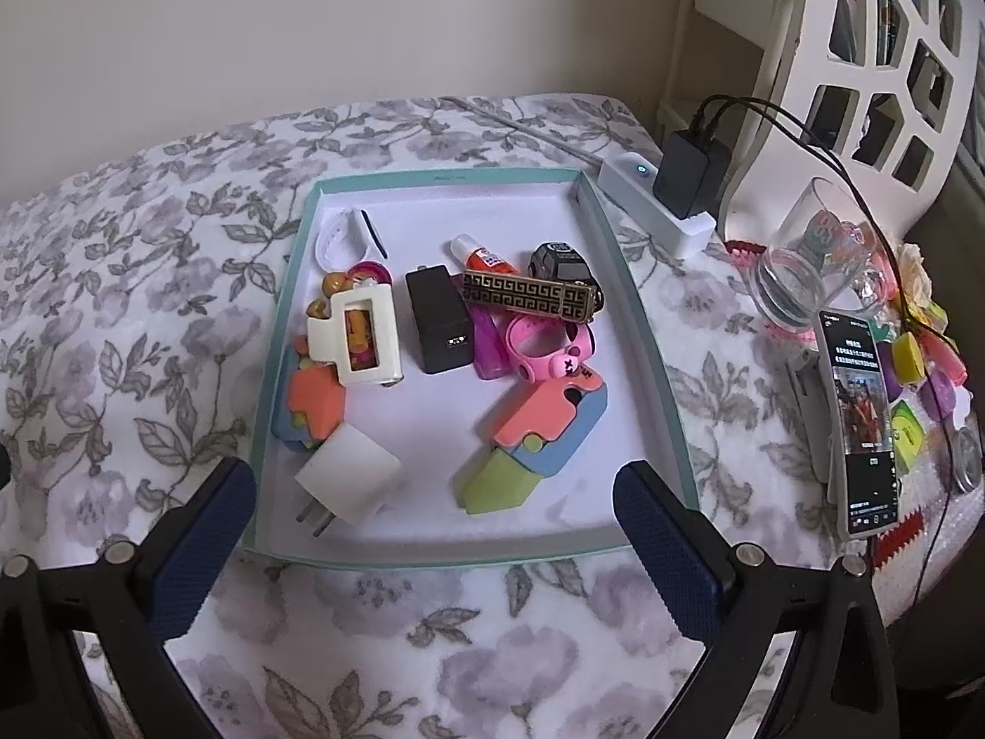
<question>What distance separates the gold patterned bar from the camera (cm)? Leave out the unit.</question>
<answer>23.7</answer>
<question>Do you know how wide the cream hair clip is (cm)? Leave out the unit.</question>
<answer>4.9</answer>
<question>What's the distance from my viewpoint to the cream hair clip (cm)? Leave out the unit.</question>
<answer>22.5</answer>
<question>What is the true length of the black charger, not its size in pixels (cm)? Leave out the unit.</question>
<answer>6.2</answer>
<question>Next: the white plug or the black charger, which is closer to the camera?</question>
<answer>white plug</answer>
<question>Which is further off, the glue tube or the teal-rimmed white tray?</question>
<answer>glue tube</answer>
